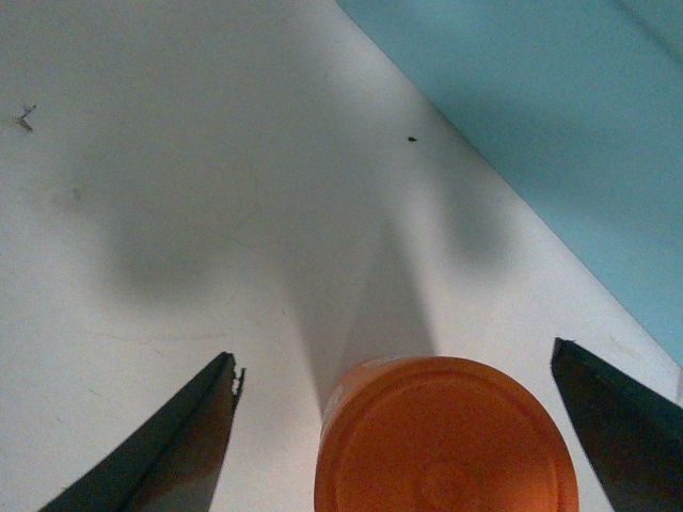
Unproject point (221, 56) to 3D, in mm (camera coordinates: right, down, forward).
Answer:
(-49, -83, 171)

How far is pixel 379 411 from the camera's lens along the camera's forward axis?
73mm

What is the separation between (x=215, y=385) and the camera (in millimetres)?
86

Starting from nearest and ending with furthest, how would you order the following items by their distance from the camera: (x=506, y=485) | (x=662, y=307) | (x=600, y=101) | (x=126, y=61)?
1. (x=506, y=485)
2. (x=600, y=101)
3. (x=662, y=307)
4. (x=126, y=61)

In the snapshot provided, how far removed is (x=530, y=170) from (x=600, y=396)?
0.295 feet

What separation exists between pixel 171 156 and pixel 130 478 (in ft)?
0.411

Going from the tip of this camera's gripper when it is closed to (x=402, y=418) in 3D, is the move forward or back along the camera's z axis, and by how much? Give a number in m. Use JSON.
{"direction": "back", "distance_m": 0.027}

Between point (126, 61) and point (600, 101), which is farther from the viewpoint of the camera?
point (126, 61)

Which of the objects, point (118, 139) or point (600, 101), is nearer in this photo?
point (600, 101)

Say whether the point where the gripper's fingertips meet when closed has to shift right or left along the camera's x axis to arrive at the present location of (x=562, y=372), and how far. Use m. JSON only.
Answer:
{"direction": "right", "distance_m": 0.043}

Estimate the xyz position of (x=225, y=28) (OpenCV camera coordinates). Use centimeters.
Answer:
(-4.8, -9.6, 17.4)

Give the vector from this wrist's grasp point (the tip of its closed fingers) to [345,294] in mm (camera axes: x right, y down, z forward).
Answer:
(-7, -10, 54)

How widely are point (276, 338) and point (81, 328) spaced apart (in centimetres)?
6.7

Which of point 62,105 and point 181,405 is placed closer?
point 181,405

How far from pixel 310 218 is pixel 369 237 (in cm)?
2.3

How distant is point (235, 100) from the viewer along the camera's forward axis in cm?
16.7

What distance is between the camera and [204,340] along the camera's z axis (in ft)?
0.483

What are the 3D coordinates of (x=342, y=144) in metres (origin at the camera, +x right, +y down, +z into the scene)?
(0.000, -0.046, 0.167)

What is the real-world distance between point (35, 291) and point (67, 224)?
26 millimetres

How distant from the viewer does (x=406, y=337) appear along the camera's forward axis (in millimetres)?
154

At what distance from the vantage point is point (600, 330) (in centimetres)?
16.0

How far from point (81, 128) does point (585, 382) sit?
0.182 meters

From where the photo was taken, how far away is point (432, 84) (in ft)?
0.539

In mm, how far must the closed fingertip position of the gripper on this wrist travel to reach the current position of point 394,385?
27

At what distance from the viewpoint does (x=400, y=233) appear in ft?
0.531

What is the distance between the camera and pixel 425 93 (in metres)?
0.173

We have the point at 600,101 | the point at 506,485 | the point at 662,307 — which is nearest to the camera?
the point at 506,485
